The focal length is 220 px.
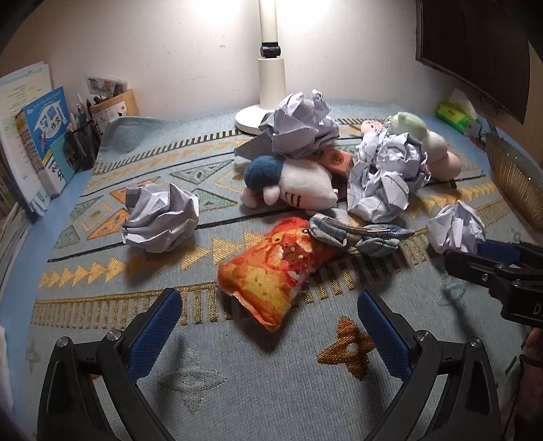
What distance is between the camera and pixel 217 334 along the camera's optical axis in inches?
4.63

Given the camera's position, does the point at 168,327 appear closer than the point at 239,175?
Yes

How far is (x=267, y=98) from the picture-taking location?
340 millimetres

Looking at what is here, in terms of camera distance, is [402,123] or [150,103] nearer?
[402,123]

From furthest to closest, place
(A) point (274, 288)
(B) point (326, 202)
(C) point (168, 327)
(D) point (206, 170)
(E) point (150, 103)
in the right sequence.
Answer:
(E) point (150, 103) → (D) point (206, 170) → (B) point (326, 202) → (A) point (274, 288) → (C) point (168, 327)

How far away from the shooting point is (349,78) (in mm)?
390

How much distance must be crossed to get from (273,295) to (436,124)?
0.618 m

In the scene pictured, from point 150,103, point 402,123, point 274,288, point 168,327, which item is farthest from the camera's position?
point 150,103

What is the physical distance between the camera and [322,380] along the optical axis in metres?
0.095

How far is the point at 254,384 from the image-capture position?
9.5cm

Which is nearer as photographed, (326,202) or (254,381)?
(254,381)

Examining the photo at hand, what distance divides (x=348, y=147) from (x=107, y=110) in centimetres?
40.7

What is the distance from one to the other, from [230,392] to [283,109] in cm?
20.3

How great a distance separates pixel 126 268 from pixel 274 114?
0.186 metres

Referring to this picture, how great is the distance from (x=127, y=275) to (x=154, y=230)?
0.055m

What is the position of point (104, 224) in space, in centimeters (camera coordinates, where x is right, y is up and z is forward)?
(-19.5, -0.3, 19.5)

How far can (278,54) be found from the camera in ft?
0.947

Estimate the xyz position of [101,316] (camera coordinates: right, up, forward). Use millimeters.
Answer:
(-138, -77, 120)

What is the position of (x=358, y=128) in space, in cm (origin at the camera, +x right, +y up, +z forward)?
(15.3, 16.3, 32.9)

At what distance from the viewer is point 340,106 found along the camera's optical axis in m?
0.421

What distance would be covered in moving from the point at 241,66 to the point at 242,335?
17.42 inches

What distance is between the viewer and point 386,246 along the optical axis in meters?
0.129

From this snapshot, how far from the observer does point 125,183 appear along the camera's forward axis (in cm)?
25.1
